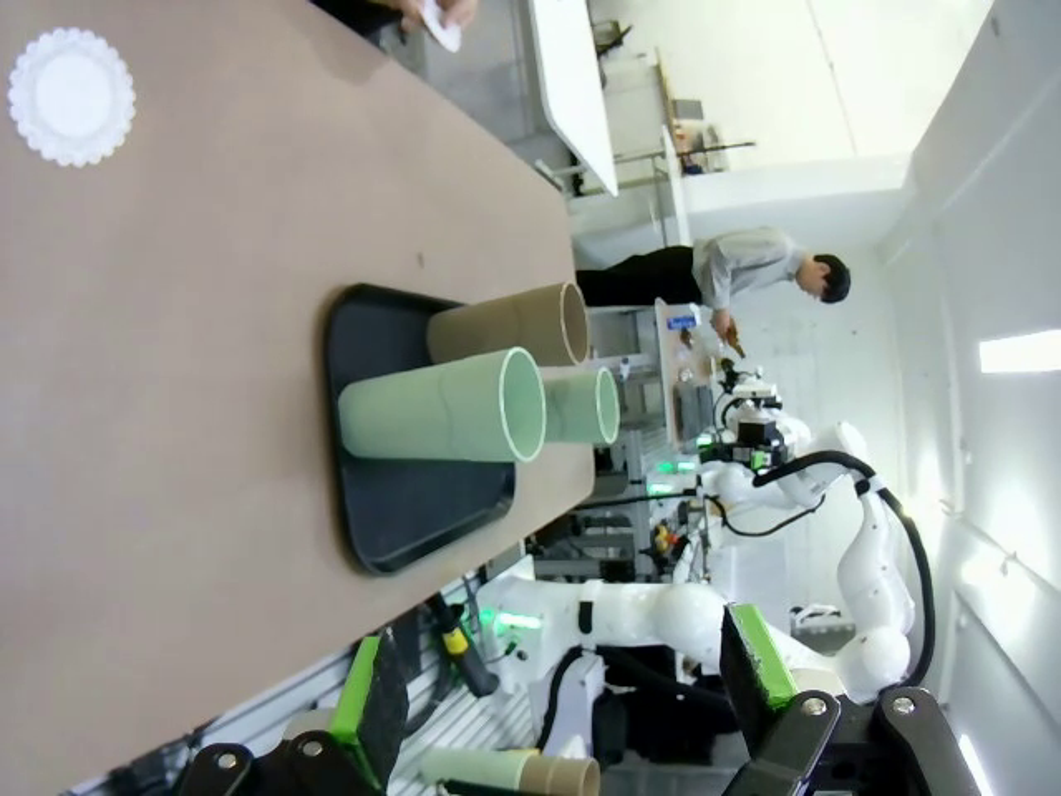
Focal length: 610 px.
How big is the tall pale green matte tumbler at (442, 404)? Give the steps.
True size: about 17.1 cm
Edge pixels: (339, 404), (544, 404)
Size in the image = 544 - 339 = 205 px
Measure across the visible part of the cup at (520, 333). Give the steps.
True size: about 16.9 cm
Edge pixels: (430, 351), (586, 320)
Size in the image = sqrt((586 - 430)^2 + (351 - 320)^2) = 159 px
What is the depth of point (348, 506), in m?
0.479
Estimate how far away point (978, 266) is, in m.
2.612
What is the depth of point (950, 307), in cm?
309.9
